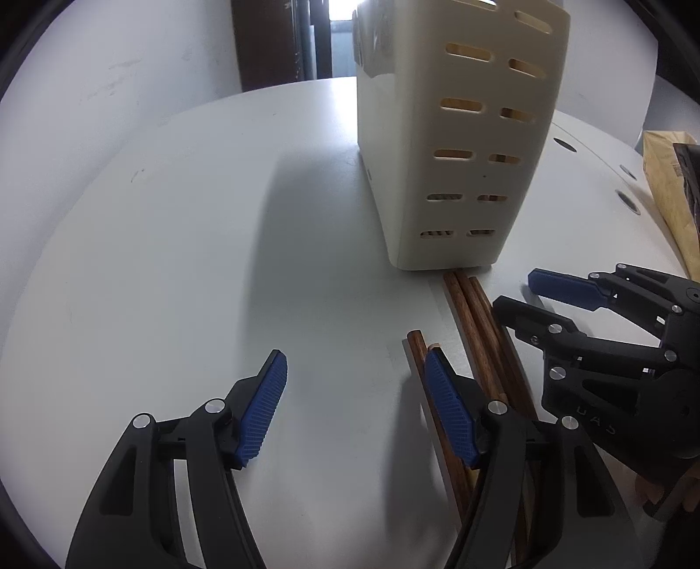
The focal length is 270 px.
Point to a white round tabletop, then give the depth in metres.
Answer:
(197, 244), 0.206 metres

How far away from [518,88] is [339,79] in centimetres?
72.8

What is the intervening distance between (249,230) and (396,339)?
152 mm

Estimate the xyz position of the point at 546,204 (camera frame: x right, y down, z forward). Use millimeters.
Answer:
(217, -94, 237)

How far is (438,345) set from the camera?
0.148 meters

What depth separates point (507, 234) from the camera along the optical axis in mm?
151

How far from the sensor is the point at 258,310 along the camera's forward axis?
6.56 inches

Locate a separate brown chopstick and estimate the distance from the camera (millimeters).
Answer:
(417, 351), 141 millimeters

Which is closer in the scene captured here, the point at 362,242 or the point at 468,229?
the point at 468,229

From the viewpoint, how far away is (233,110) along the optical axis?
18.14 inches

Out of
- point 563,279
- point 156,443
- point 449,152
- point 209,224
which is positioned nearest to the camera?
point 156,443

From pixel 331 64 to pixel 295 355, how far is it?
3.198 meters

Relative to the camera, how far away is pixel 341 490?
3.97 inches

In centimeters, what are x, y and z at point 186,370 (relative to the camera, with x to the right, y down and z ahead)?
(-10.6, 5.2, 13.9)

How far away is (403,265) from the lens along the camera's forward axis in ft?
0.560

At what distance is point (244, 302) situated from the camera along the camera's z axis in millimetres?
171

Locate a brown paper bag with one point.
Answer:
[669,192]

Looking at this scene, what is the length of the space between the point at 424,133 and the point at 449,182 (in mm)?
31

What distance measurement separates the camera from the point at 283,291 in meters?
0.176

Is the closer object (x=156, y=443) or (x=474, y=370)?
(x=156, y=443)
